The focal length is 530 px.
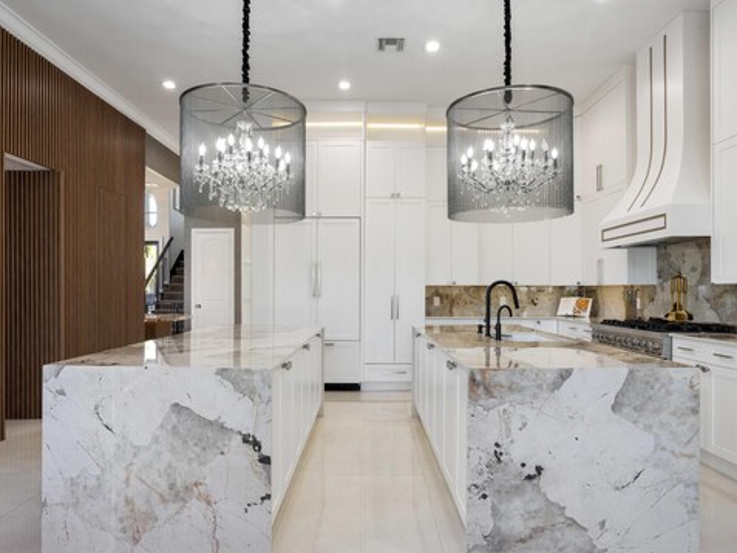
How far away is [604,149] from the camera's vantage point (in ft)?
18.6

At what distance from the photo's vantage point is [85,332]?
17.3ft

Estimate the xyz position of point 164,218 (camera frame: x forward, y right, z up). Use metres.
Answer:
(13.48, -5.19, 1.47)

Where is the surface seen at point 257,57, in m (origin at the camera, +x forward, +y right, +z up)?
(5.14, -1.07, 2.10)

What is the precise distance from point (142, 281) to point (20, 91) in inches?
103

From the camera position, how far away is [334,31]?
4593 millimetres

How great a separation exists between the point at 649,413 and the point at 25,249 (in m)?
5.16

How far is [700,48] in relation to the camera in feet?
14.0

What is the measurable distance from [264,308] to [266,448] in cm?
410

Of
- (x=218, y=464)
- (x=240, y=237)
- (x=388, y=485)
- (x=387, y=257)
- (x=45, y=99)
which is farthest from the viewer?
(x=240, y=237)

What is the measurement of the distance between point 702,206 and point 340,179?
3.74 metres

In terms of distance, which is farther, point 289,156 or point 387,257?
point 387,257

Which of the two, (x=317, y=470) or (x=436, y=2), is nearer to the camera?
(x=317, y=470)

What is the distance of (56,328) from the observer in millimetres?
4871

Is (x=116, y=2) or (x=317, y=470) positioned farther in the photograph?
(x=116, y=2)

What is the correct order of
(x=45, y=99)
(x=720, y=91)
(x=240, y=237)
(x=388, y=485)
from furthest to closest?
(x=240, y=237), (x=45, y=99), (x=720, y=91), (x=388, y=485)

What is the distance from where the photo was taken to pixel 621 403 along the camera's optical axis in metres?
2.24

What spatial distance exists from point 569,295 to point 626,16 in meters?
3.58

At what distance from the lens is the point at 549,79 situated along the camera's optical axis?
5.59m

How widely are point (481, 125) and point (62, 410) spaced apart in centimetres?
263

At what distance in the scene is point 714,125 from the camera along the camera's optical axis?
3906mm

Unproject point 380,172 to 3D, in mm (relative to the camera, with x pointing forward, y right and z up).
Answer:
(6338, 148, 1242)

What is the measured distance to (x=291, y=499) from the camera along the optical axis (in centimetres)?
298
